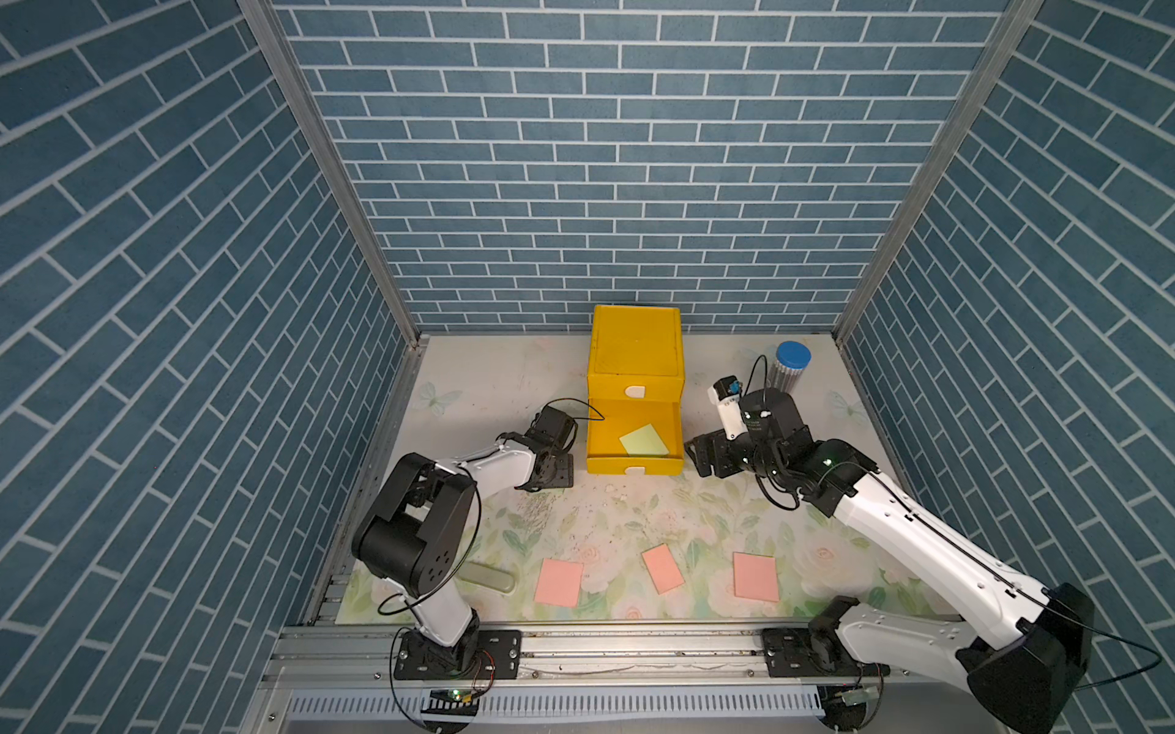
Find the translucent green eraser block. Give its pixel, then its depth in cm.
(502, 581), 80.0 cm
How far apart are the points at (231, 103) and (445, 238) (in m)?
0.425
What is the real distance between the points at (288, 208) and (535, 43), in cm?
51.7
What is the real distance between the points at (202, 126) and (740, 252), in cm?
98.7
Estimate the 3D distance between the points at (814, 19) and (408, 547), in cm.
96.8
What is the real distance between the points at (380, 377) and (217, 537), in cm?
52.7
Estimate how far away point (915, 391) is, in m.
0.982
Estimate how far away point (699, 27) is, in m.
0.737
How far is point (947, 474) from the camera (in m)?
0.892
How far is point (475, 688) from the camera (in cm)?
71.6
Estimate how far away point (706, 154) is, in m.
0.900
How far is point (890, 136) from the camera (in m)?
0.879
